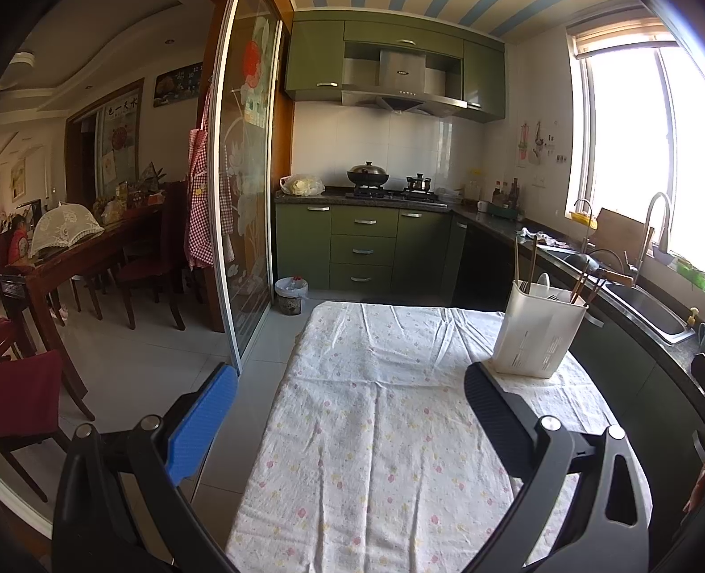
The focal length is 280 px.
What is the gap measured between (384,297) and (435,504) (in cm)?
198.6

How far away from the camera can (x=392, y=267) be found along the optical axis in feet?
6.85

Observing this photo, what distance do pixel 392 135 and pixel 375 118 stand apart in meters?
0.22

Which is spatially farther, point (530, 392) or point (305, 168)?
point (305, 168)

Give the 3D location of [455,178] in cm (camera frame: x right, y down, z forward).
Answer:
(96.9, -101.1, 230.9)

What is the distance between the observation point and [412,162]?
224.9 cm

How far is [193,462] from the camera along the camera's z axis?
0.07 m

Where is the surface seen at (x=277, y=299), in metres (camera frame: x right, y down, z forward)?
(-0.598, 0.100, 2.131)

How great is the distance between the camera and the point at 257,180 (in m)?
1.51

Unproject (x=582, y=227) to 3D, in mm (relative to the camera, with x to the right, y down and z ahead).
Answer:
(1351, -351, 1161)

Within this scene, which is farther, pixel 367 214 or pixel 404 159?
pixel 404 159

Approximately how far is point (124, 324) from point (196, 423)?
2306 mm

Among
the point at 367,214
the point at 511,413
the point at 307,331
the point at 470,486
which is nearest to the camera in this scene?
the point at 511,413

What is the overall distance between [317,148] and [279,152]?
0.45 m

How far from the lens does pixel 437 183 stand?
233.0 centimetres

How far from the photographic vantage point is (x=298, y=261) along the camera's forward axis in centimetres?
204.7

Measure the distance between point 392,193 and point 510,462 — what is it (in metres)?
2.26

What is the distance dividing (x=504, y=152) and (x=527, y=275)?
1.48m

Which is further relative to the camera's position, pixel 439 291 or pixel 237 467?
pixel 439 291

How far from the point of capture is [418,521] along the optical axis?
0.21m

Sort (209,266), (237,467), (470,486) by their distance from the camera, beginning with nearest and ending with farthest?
1. (470,486)
2. (237,467)
3. (209,266)

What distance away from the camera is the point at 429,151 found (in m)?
2.21

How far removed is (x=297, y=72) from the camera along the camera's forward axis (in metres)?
1.58
